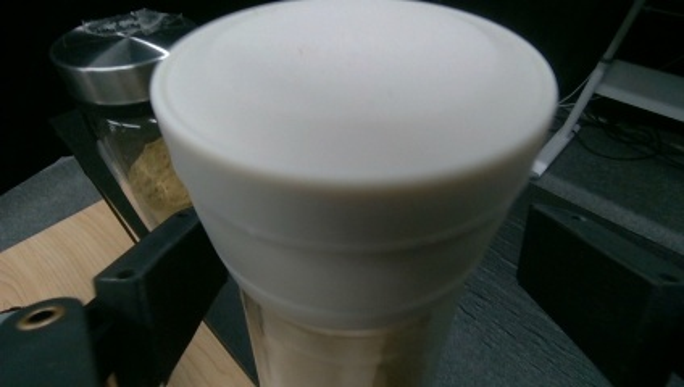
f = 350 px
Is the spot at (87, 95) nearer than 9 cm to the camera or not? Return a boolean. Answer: false
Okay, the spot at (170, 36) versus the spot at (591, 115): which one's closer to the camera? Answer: the spot at (170, 36)
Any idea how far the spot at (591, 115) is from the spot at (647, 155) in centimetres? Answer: 50 cm
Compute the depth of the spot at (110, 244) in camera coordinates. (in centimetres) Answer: 45 cm
